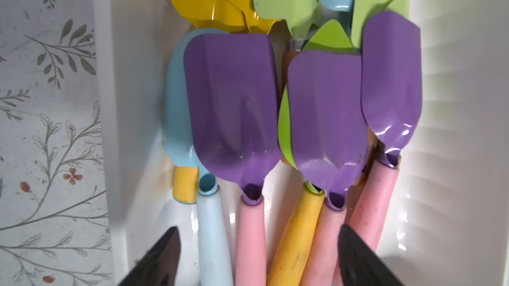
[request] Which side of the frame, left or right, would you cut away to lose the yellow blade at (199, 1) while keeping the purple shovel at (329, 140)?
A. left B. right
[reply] A
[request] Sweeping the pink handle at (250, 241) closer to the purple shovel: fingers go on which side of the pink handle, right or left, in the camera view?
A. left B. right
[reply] A
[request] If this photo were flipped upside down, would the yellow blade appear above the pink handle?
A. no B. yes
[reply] A
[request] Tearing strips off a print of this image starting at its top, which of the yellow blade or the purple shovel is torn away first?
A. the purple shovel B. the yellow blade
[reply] B
